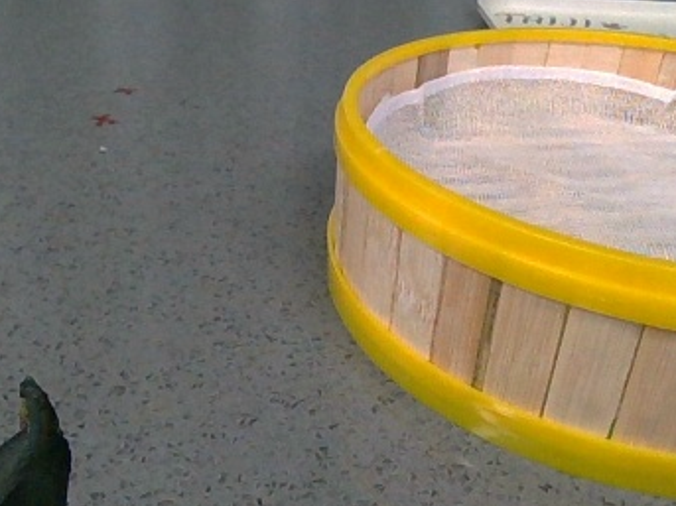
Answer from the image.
The surface at (x=302, y=357) sits 0.25 m from the camera.
The estimated distance from the surface at (x=302, y=357) to the surface at (x=426, y=195) is 0.07 m.
The distance from the camera to the surface at (x=426, y=195) is 0.21 m.
The distance from the camera to the surface at (x=272, y=97) is 0.47 m.
